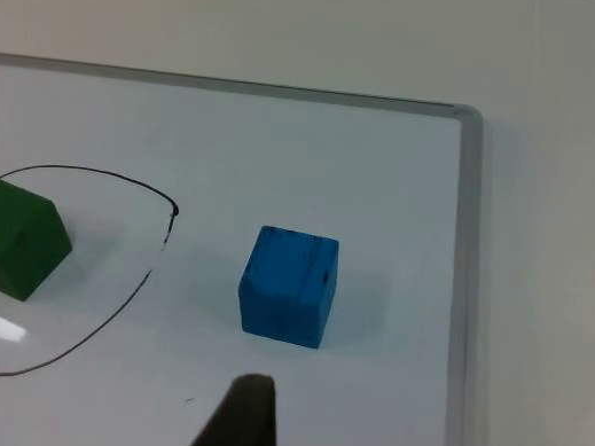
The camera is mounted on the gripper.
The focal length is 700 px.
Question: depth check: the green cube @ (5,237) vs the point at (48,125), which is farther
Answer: The point at (48,125).

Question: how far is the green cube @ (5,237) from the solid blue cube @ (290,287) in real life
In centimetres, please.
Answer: 17.4 centimeters.

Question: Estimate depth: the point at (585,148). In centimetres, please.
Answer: 53.3 centimeters.

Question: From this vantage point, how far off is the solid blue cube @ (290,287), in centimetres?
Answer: 39.2 centimeters.

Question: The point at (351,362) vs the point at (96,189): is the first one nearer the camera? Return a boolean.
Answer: True

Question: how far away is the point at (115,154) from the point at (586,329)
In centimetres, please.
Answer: 35.5 centimeters.

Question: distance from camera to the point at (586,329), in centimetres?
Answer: 42.9 centimeters.

